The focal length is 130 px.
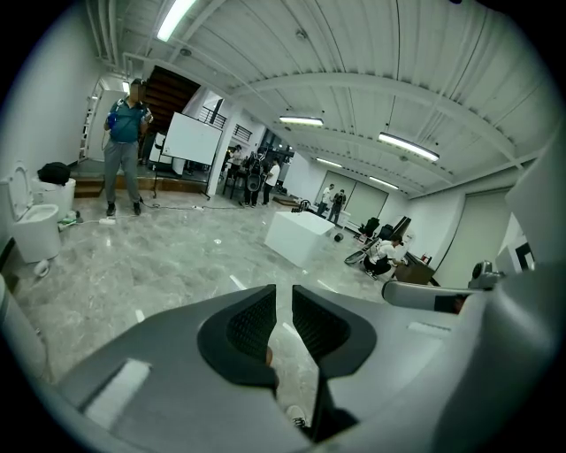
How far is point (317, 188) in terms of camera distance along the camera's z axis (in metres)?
5.717

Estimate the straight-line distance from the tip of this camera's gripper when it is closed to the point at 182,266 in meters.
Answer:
1.372

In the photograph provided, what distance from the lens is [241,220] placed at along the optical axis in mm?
2608

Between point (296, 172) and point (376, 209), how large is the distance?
3.944 metres

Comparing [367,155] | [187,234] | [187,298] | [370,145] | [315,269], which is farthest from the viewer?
[367,155]

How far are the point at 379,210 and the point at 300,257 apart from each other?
5.181 meters

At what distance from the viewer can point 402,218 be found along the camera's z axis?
422.0 centimetres

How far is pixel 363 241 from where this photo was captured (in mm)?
4118

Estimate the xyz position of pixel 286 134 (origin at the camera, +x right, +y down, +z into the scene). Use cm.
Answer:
(11.9, -338.3, 468.4)

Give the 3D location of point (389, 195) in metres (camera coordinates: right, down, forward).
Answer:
(4.623, -1.111, 4.896)

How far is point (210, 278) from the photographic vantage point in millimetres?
1064

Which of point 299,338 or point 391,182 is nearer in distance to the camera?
point 299,338

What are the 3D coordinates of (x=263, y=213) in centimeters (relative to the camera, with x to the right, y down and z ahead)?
(-56.7, -21.0, 359.4)

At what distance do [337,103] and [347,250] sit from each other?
3375 millimetres

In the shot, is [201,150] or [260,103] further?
[260,103]

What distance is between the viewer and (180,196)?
2.473m

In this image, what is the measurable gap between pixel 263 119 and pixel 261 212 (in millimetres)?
3002

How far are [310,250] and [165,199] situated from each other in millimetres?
2802

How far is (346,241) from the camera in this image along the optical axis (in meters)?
4.147

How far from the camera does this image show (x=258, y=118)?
3454 mm

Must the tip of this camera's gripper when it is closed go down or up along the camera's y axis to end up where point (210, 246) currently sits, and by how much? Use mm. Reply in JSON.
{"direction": "down", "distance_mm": 251}

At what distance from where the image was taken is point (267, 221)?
3127 millimetres

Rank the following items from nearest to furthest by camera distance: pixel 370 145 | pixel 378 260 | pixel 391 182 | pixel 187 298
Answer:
pixel 187 298
pixel 378 260
pixel 370 145
pixel 391 182

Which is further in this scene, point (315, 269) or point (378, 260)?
point (378, 260)

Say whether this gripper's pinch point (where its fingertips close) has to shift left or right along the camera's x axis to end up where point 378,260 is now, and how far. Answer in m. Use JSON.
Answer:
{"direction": "right", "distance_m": 1.818}

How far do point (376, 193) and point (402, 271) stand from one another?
393.7 cm

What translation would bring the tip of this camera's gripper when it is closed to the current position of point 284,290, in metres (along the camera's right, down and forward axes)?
(-0.004, 0.661, 1.168)
